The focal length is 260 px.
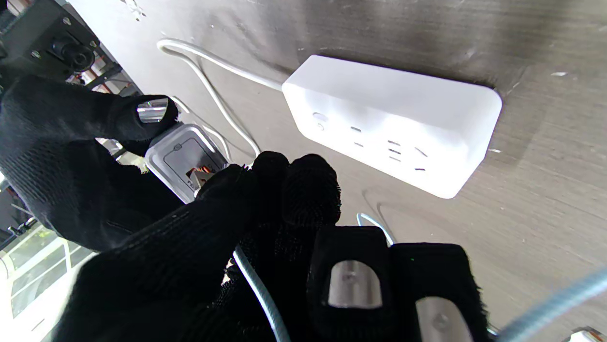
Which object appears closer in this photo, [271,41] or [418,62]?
[418,62]

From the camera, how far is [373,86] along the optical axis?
5.10 inches

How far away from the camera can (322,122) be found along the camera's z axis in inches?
6.46

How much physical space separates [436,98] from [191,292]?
115 mm

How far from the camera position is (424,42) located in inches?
4.65

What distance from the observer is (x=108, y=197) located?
0.143 meters

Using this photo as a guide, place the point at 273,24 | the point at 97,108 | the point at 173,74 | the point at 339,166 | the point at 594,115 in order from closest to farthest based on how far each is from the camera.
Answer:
the point at 594,115, the point at 97,108, the point at 273,24, the point at 339,166, the point at 173,74

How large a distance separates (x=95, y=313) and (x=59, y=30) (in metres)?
0.191

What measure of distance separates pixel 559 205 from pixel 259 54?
0.696 ft

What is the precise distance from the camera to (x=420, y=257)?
0.066 m

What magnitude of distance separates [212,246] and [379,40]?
12.1 centimetres

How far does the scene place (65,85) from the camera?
122mm

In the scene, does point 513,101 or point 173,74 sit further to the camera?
point 173,74

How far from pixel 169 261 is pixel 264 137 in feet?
1.013

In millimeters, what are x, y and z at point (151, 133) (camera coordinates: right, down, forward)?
(-75, -18, 129)

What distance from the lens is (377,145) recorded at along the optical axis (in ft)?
0.460

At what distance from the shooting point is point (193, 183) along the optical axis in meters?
0.122

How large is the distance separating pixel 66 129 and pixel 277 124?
198mm

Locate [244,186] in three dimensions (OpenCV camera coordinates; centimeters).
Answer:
(-2.1, 0.6, 9.2)

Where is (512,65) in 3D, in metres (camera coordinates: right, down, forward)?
(0.078, -0.039, 0.101)

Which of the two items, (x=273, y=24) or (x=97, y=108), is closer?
(x=97, y=108)

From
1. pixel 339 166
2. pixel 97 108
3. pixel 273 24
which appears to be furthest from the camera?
pixel 339 166

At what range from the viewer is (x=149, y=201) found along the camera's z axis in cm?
15.3
